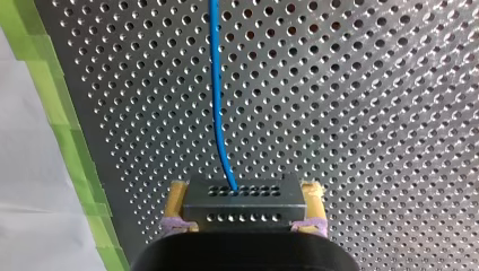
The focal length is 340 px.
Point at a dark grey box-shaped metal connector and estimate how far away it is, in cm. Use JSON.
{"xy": [260, 207], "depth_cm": 11.3}
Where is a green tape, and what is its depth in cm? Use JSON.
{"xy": [20, 22], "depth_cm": 35.7}
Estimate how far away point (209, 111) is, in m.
0.383
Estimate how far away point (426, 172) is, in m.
0.389
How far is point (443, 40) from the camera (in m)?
0.312
